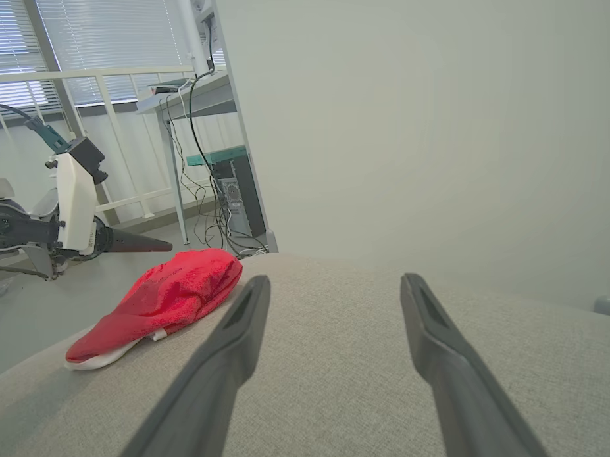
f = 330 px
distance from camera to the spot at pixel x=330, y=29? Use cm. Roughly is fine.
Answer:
70 cm
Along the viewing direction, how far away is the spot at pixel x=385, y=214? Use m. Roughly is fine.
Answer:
0.75 m
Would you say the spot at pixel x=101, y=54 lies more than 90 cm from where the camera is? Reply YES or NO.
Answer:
YES
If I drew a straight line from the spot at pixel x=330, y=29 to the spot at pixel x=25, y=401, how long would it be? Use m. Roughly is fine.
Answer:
0.77 m
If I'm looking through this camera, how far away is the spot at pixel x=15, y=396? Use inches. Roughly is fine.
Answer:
12 in
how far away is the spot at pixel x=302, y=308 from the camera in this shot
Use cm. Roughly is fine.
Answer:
36 cm
